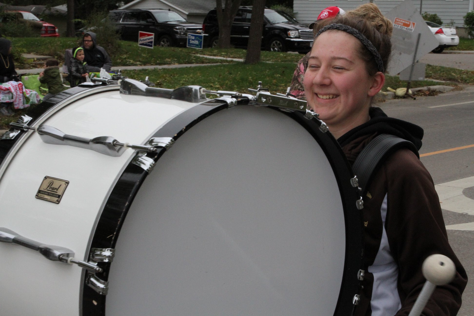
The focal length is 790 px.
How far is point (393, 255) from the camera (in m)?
2.918
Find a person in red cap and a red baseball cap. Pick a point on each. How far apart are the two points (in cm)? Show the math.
Person in red cap: at (304, 60), depth: about 469.3 cm
Red baseball cap: at (328, 14), depth: about 451.6 cm
Offset across the image: about 27.5 cm
Depth offset = 469.3 - 451.6 = 17.7 cm
Distance = sqrt(offset across the image^2 + depth offset^2) = sqrt(27.5^2 + 17.7^2) = 32.7 cm
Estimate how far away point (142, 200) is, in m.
2.631
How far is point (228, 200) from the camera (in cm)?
283.2
